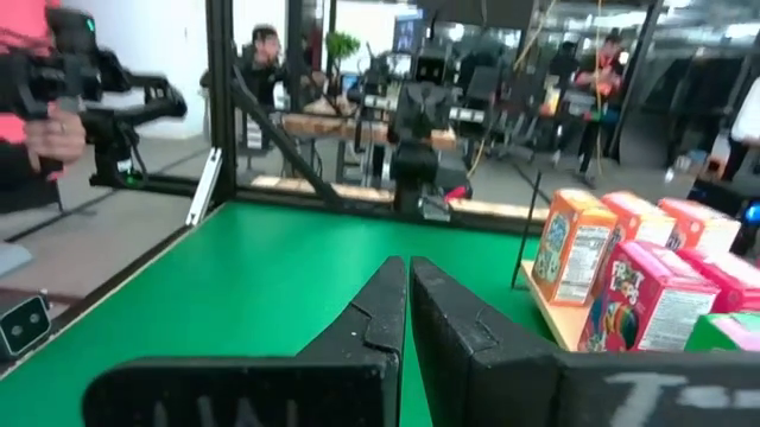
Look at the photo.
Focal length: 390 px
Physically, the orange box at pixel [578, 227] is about 5.3 inches in length.
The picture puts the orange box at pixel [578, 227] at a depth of 16.1 inches.
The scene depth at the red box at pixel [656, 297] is 11.1 inches.
